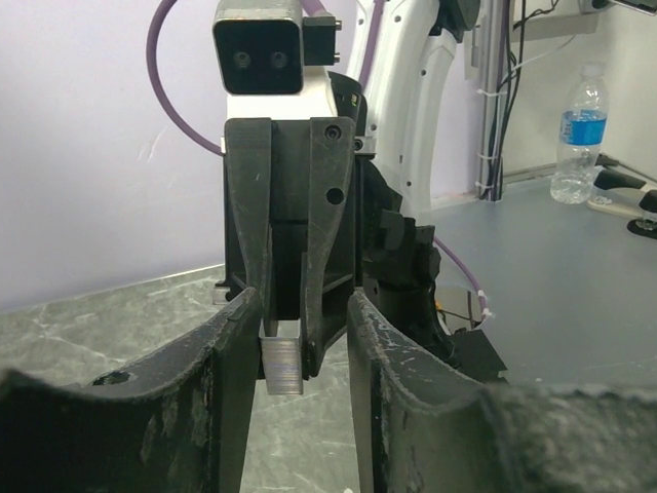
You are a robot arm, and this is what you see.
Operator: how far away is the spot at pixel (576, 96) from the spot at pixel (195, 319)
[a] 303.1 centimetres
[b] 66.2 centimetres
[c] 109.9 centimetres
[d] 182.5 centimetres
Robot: b
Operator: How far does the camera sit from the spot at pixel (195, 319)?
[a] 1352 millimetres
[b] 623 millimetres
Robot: b
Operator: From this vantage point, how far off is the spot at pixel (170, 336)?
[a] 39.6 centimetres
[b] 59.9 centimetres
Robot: b
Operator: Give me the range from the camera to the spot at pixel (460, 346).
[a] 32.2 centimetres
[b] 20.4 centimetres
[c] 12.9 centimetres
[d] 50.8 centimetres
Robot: d
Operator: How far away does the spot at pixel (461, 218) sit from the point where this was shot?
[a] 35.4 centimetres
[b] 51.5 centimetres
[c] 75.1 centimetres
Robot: c
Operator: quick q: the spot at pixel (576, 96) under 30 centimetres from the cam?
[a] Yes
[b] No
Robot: b
